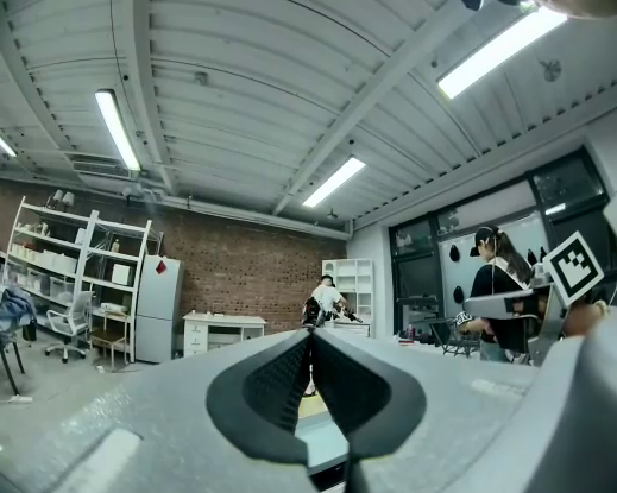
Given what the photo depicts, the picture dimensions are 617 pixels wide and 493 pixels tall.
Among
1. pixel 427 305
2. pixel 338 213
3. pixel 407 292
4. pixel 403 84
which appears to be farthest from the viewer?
pixel 338 213

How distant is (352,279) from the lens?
11.566 feet

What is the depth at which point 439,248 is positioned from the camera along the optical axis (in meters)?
2.779

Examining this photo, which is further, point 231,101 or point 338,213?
point 338,213

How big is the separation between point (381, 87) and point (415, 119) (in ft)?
2.390

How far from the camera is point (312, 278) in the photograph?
3.972 metres

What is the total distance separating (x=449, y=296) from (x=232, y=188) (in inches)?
165.38

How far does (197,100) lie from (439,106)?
8.104ft

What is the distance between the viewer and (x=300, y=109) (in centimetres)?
155.9

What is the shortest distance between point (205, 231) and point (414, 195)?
3.862 metres

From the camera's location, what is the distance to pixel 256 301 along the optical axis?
3.322 m

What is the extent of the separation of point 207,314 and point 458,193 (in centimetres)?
458.7

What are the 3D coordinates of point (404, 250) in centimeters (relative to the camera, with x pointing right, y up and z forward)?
(196.6, -8.1, 340.8)

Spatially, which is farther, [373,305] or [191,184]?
[373,305]

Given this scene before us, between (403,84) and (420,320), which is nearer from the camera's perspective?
(403,84)

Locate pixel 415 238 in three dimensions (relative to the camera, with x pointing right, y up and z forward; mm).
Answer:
(2104, 156, 3220)

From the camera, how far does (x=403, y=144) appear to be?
1886 mm

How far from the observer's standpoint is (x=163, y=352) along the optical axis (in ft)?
6.401

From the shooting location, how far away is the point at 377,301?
3337 mm

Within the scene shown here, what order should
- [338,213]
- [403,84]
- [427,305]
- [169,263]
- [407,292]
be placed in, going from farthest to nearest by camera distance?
[338,213] → [407,292] → [427,305] → [169,263] → [403,84]

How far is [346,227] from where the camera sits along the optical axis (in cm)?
428.8

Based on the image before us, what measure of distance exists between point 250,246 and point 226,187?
47.89 inches

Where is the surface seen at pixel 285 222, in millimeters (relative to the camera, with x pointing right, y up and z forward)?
(-448, 469, 3510)
